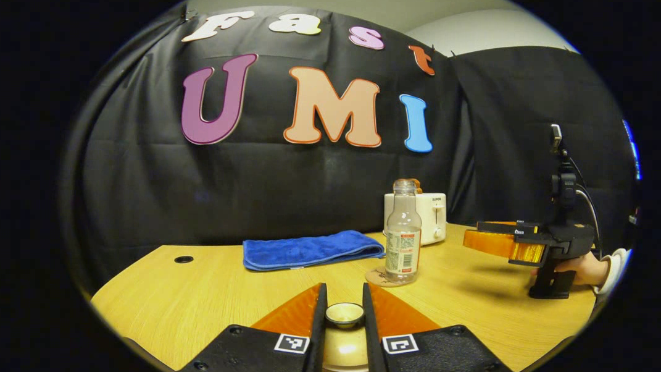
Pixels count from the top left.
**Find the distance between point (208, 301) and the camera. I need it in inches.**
9 in

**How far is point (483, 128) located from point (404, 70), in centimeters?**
47 cm

